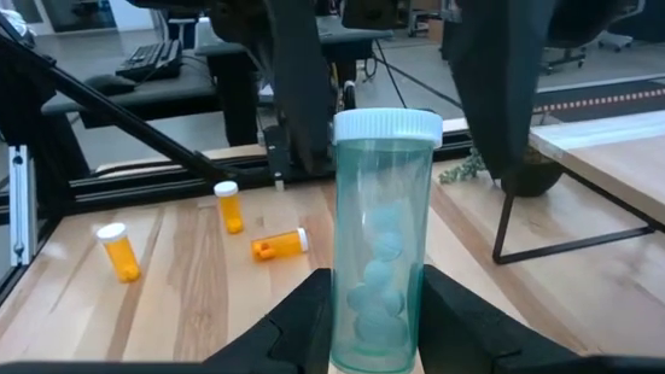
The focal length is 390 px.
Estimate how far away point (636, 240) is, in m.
0.439
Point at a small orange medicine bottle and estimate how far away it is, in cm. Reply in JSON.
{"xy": [283, 245], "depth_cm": 44.4}
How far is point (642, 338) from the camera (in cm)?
32.6
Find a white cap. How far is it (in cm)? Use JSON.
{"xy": [360, 123], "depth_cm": 9.3}
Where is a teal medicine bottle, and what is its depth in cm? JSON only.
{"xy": [388, 138], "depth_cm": 9.3}
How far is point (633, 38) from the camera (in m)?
4.724
